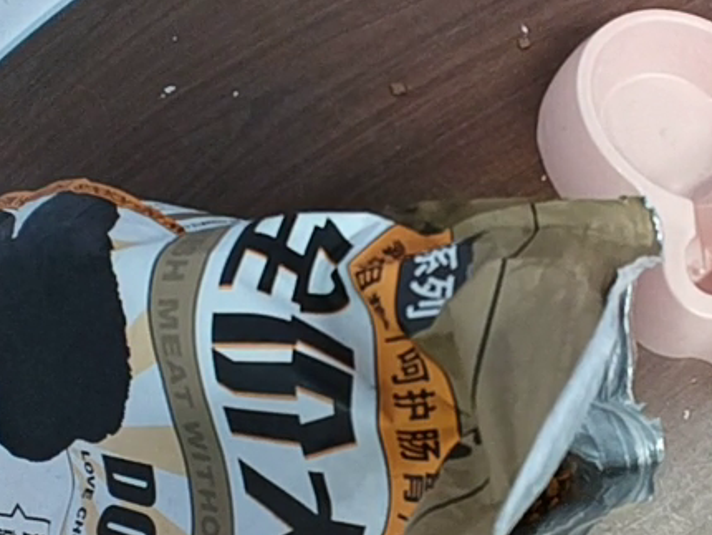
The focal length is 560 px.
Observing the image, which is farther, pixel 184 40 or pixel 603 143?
pixel 184 40

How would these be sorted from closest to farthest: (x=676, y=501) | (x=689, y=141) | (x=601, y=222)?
(x=601, y=222)
(x=676, y=501)
(x=689, y=141)

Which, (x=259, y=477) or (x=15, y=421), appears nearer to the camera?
(x=259, y=477)

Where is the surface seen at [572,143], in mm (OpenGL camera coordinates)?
(116, 69, -282)

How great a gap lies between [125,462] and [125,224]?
8.3cm

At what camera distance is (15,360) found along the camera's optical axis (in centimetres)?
20.2

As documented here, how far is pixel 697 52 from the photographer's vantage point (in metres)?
0.283

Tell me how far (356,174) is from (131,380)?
20.3 cm

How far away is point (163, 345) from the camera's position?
16.0cm

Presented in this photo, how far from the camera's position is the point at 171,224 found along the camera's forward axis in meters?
0.198

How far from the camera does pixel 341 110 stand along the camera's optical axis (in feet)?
1.145

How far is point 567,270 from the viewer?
11.9cm

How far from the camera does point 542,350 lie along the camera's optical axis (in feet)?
0.334

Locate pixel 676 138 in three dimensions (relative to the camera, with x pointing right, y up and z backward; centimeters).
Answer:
(19.4, 8.2, -29.8)

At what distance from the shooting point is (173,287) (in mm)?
158

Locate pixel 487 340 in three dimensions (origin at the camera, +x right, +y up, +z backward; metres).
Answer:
(0.027, -0.015, -0.112)

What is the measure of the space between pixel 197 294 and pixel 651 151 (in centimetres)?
27.4

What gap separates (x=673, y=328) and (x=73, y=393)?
275mm

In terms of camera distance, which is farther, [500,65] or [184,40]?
[184,40]

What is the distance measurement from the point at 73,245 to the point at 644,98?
32.2 cm

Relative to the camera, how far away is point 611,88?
12.12 inches

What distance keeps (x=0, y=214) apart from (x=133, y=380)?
13.2 centimetres

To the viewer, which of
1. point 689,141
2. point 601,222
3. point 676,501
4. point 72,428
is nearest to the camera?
point 601,222
